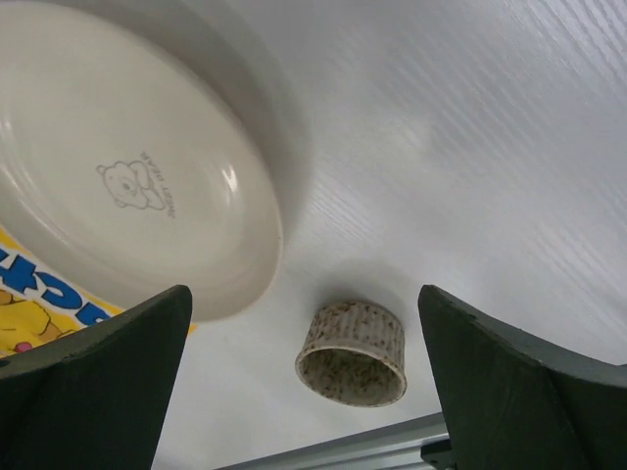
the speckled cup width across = 7 cm
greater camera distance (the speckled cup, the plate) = The speckled cup
